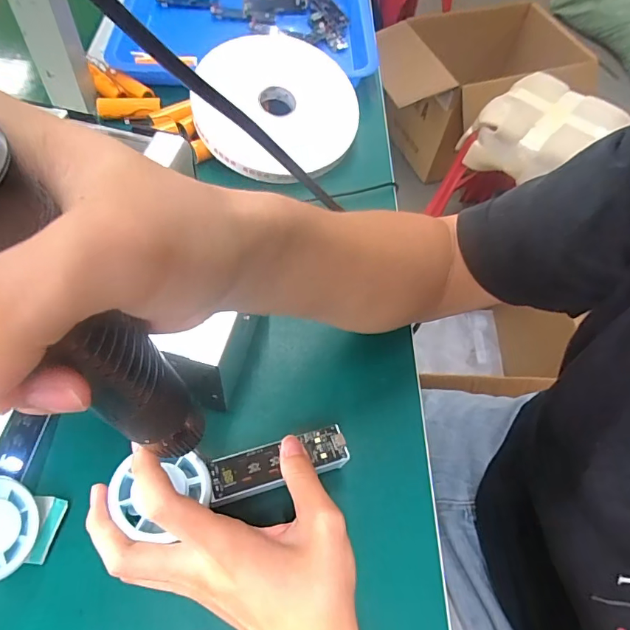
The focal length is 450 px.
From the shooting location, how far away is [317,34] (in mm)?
652

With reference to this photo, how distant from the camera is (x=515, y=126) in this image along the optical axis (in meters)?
1.10

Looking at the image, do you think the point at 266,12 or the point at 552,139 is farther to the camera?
the point at 552,139

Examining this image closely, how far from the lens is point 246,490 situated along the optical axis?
0.900ft

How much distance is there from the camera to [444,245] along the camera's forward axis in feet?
1.04

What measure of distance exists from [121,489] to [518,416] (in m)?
0.45

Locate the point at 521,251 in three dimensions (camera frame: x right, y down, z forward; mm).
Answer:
(130, -39, 295)

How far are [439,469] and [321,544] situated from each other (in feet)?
1.05

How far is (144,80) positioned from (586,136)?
983 mm

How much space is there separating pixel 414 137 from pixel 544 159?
66.4 centimetres

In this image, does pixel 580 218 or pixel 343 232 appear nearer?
pixel 343 232

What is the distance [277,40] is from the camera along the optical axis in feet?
1.75

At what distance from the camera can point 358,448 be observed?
336mm

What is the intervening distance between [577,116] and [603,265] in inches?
41.67

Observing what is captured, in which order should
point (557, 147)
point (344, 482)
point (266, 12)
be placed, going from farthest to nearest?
1. point (557, 147)
2. point (266, 12)
3. point (344, 482)

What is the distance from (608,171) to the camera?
0.888 feet

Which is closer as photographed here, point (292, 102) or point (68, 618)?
point (68, 618)

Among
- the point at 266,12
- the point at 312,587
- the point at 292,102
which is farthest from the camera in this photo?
the point at 266,12

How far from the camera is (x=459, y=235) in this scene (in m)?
0.33

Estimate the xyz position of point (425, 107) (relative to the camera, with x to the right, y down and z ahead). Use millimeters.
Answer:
(353, -667, 1534)

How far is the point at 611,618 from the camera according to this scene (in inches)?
9.96

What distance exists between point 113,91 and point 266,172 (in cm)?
22.7

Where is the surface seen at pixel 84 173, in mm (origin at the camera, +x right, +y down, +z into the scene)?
(-58, -35, 111)
